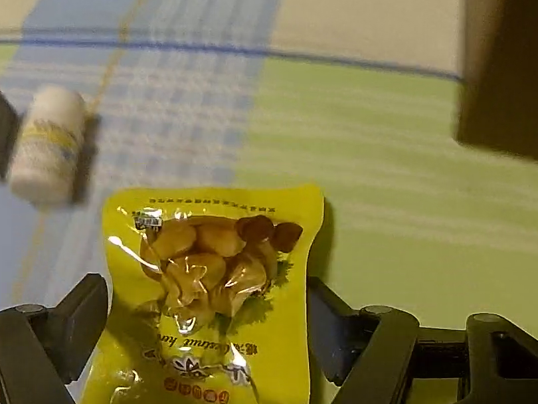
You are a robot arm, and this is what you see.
To bring the bottle at x=42, y=168 toward the yellow pouch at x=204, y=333, should the gripper drag it rightward in the image?
=> Yes.
A person facing the same way as the camera: which side of the yellow pouch is the bottle at x=42, y=168 on for them, right or left?
=> Left.
Which of the bottle at x=42, y=168 or the yellow pouch leaves more empty space between itself and the top of the image?
=> The yellow pouch.
